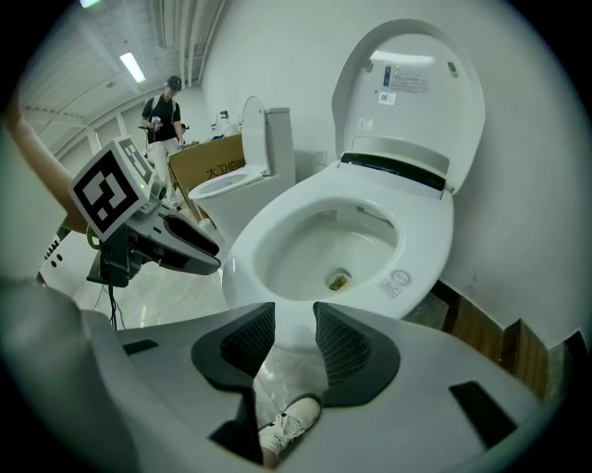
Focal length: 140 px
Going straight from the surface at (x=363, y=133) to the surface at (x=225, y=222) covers 72.6 centimetres.
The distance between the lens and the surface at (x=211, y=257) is 16.8 centimetres.
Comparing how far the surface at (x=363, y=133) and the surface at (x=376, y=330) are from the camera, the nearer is the surface at (x=376, y=330).
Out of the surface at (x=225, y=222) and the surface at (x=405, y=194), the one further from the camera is the surface at (x=225, y=222).
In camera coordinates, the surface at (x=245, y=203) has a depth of 67.9 centimetres.
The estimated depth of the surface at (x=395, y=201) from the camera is 27.6 centimetres.
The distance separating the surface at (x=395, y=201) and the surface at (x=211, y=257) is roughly 37.3 centimetres.
